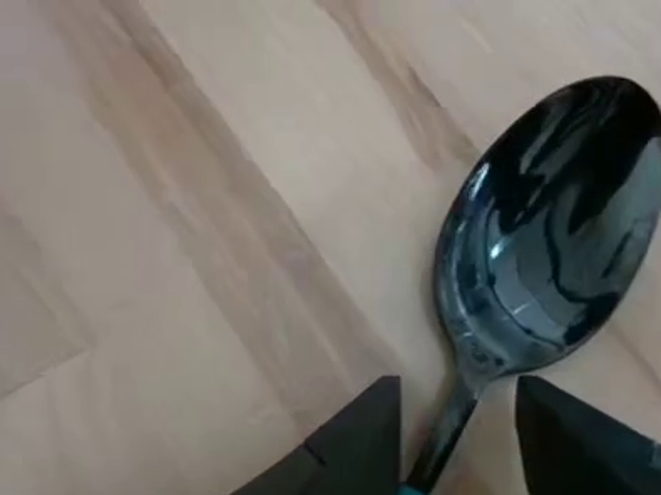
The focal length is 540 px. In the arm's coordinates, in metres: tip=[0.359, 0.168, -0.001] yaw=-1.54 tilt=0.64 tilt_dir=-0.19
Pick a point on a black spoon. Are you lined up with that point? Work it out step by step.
Black spoon: at (553, 219)
Where the gripper would land if lowered straight down: (457, 393)
Gap right in the image ~ 0.017 m
Gap up in the image ~ 0.032 m
Image right, in the arm's axes = (cos(yaw), sin(yaw)) = (cos(-1.54), sin(-1.54)) = (0.031, -1.000)
Image up, in the arm's axes = (-sin(yaw), cos(yaw)) = (1.000, 0.031)
Move = gap right * image right + gap up * image up = 0.017 * (0.031, -1.000) + 0.032 * (1.000, 0.031) = (0.033, -0.016) m
Goal = tip + move = (0.359, 0.168) + (0.033, -0.016) = (0.392, 0.152) m
Length of the move = sqrt(0.033**2 + (-0.016)**2) = 0.037 m
Lined up (within 0.02 m)? 0.037 >= 0.02, so no
